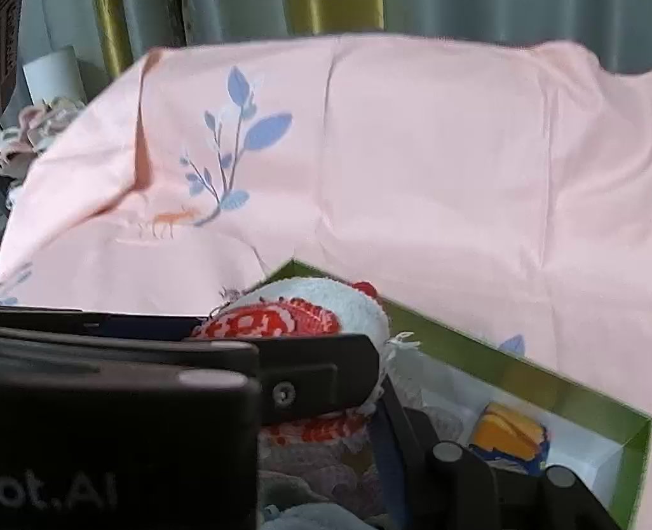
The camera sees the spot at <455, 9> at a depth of 618 millimetres.
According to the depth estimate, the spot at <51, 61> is 718 millimetres from the camera.
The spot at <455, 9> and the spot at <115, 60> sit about 843 millimetres from each other.
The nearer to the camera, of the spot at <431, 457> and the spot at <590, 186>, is the spot at <431, 457>.
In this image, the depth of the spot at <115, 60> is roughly 830 millimetres.
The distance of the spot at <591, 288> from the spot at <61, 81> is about 1164 millimetres.
